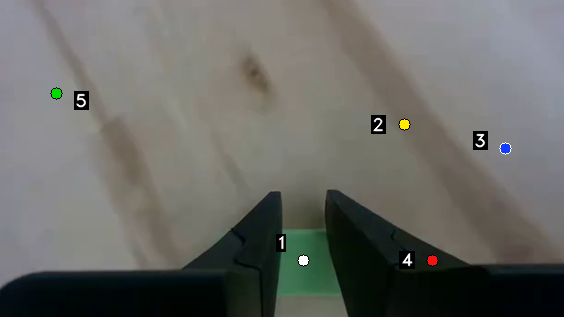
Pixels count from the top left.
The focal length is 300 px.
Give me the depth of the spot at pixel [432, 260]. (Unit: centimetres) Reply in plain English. Roughly 6.1 cm.
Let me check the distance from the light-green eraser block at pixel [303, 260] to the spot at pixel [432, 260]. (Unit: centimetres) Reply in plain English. 4.8 cm
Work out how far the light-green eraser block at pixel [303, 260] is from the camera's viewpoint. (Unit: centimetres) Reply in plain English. Roughly 10.1 cm from the viewpoint.
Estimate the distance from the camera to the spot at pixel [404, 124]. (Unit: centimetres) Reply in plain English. I'd estimate 9.4 cm.
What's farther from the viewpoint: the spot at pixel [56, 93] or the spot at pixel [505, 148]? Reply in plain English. The spot at pixel [56, 93], by depth.
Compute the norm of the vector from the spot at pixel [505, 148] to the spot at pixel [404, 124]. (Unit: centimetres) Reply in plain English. The distance is about 2.9 cm.
